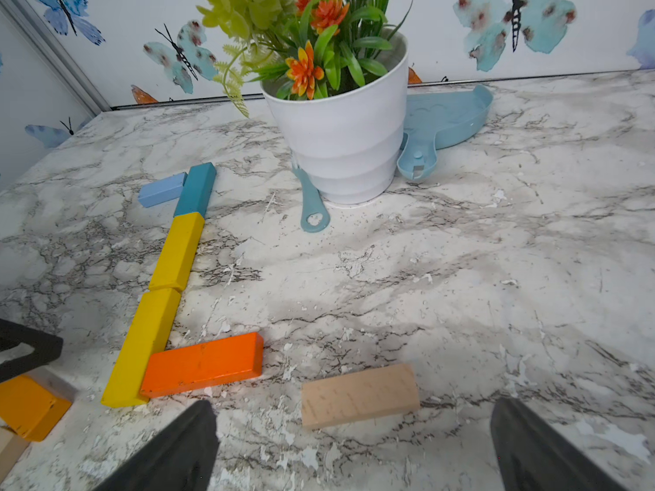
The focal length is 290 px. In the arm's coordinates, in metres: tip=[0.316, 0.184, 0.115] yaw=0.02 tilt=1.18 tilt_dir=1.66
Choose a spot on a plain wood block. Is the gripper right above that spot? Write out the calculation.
Plain wood block: at (376, 392)
Where the gripper would land: (380, 466)
Error right in the image ≈ 0.001 m
Error up in the image ≈ 0.035 m
Image right, in the arm's axes = (cos(yaw), sin(yaw)) = (cos(0.02), sin(0.02)) = (1.000, 0.020)
Image up, in the arm's axes = (-sin(yaw), cos(yaw)) = (-0.020, 1.000)
Move = error right · image right + error up · image up = 0.001 · (1.000, 0.020) + 0.035 · (-0.020, 1.000) = (0.000, 0.035) m
New position = tip + move = (0.316, 0.184) + (0.000, 0.035) = (0.316, 0.219) m
Length of the move = √(0.000² + 0.035²) = 0.035 m
Lined up (within 0.02 m)? 0.035 ≥ 0.02, so no
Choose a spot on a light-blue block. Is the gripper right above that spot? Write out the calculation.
Light-blue block: at (160, 190)
Where the gripper would land: (380, 466)
Error right in the image ≈ -0.256 m
Error up in the image ≈ 0.269 m
Image right, in the arm's axes = (cos(yaw), sin(yaw)) = (cos(0.02), sin(0.02)) = (1.000, 0.020)
Image up, in the arm's axes = (-sin(yaw), cos(yaw)) = (-0.020, 1.000)
Move = error right · image right + error up · image up = -0.256 · (1.000, 0.020) + 0.269 · (-0.020, 1.000) = (-0.261, 0.264) m
New position = tip + move = (0.316, 0.184) + (-0.261, 0.264) = (0.055, 0.448) m
Length of the move = √((-0.261)² + 0.264²) = 0.371 m
Lined up (within 0.02 m)? 0.371 ≥ 0.02, so no
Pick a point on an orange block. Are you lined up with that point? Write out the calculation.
Orange block: at (222, 361)
Where the gripper would land: (380, 466)
Error right in the image ≈ -0.114 m
Error up in the image ≈ 0.060 m
Image right, in the arm's axes = (cos(yaw), sin(yaw)) = (cos(0.02), sin(0.02)) = (1.000, 0.020)
Image up, in the arm's axes = (-sin(yaw), cos(yaw)) = (-0.020, 1.000)
Move = error right · image right + error up · image up = -0.114 · (1.000, 0.020) + 0.060 · (-0.020, 1.000) = (-0.115, 0.058) m
New position = tip + move = (0.316, 0.184) + (-0.115, 0.058) = (0.201, 0.242) m
Length of the move = √((-0.115)² + 0.058²) = 0.129 m
Lined up (within 0.02 m)? 0.129 ≥ 0.02, so no
